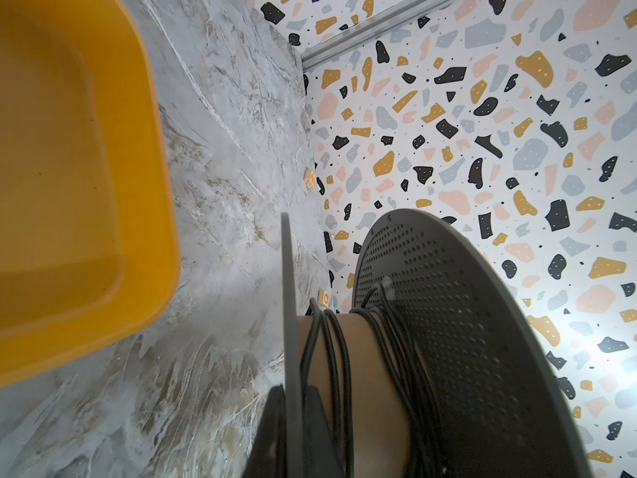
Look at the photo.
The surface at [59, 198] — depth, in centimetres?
19.7
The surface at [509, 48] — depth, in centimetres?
57.7
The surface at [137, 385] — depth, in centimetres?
23.9
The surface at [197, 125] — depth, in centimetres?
34.1
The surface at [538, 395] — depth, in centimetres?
7.0
